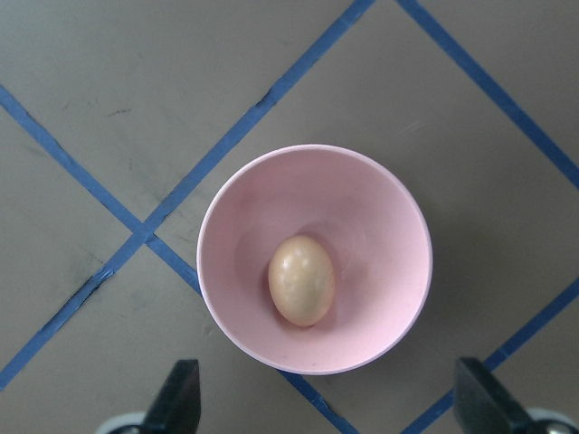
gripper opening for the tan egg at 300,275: 0.041 metres.
